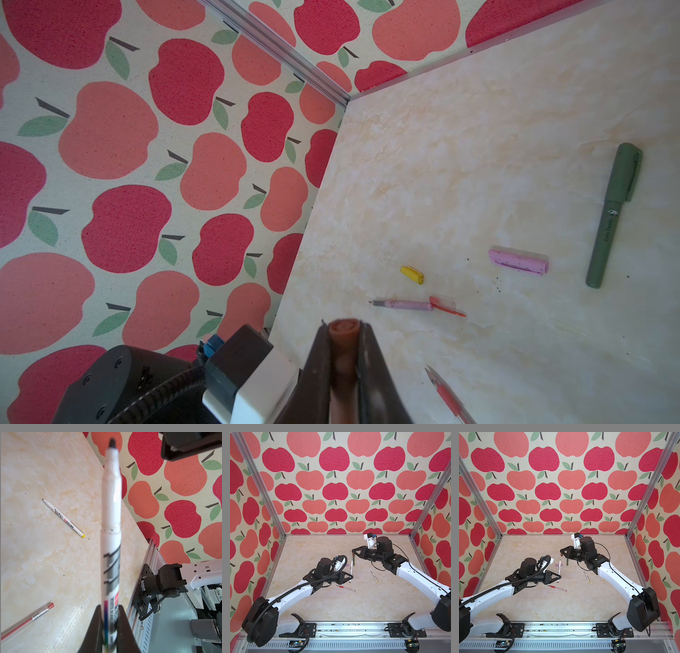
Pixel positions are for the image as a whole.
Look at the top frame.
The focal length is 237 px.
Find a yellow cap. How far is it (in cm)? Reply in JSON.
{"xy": [412, 274], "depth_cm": 37.5}
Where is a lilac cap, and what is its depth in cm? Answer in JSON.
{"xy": [519, 261], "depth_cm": 27.3}
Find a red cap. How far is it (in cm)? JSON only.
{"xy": [446, 306], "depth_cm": 32.9}
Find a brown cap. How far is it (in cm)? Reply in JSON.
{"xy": [344, 332], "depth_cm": 8.2}
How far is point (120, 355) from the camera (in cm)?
17.6
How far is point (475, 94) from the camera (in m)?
0.400
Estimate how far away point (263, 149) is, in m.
0.676
